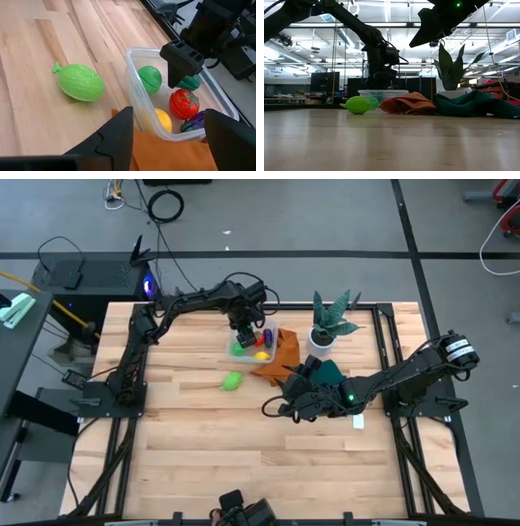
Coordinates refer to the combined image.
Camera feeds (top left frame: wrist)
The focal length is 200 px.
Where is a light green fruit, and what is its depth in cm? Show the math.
Pixel: (79, 82)
Edges: (52, 70), (103, 92)
Size in the image = √((103 - 52)² + (92 - 70)²) = 56 px
True size ≈ 8.3 cm
Distance = focal length × true size / size in the image = 200 × 8.3 / 56 = 29.6 cm
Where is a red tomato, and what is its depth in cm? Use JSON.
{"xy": [183, 103], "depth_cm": 33.6}
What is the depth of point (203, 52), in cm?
30.5
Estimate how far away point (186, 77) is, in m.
0.352
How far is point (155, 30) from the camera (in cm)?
55.0
